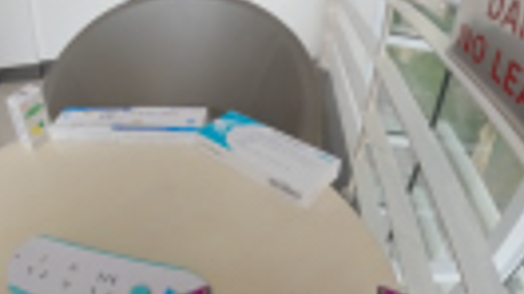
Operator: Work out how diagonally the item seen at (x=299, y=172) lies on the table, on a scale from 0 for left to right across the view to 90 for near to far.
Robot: ~37 degrees
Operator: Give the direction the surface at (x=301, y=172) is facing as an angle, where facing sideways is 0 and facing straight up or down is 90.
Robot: ~83 degrees
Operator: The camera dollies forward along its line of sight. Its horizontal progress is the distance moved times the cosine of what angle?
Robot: ~35 degrees
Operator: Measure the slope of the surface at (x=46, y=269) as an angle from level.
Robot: ~1 degree
